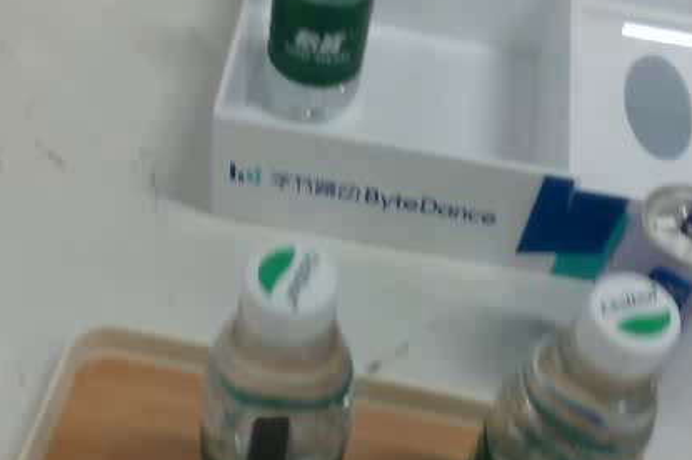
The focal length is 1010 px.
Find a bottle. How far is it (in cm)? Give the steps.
Position in the image: (280, 362)
Endpoints: (207, 366), (351, 402)
Span in the image = sqrt((351 - 207)^2 + (402 - 366)^2) = 148 px
Real span: about 5.2 cm
Distance = focal length * real span / span in the image = 1010 * 5.2 / 148 = 35.5 cm
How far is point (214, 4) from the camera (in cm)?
67.9
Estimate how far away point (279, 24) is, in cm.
56.9
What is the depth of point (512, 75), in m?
0.665
